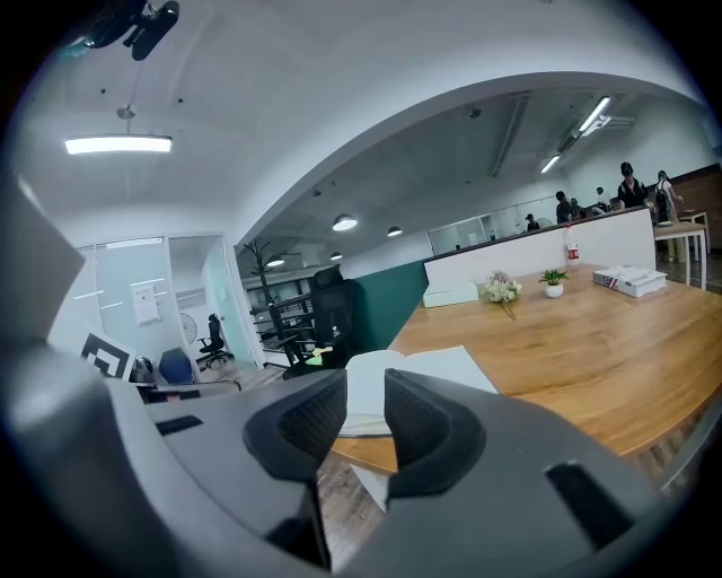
nearer to lens (the spot at pixel <396, 164> / the spot at pixel <210, 221>): The spot at pixel <210, 221>
the spot at pixel <211, 234> depth (from camera): 2.11 m
closer: the spot at pixel <423, 139> or the spot at pixel <376, 336>: The spot at pixel <376, 336>
the spot at pixel <249, 175> distance from viewpoint: 1.98 m
the spot at pixel <395, 285> depth: 1.22 m
